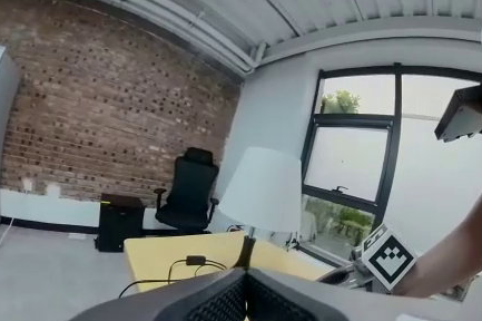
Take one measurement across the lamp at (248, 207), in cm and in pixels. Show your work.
Actual span ≈ 18.3 cm
Edge pixels: (219, 207), (299, 207)
Span in the image = 299 - 219 = 80 px
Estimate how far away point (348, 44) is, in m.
1.343
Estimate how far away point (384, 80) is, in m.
1.327
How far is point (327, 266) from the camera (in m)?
1.435
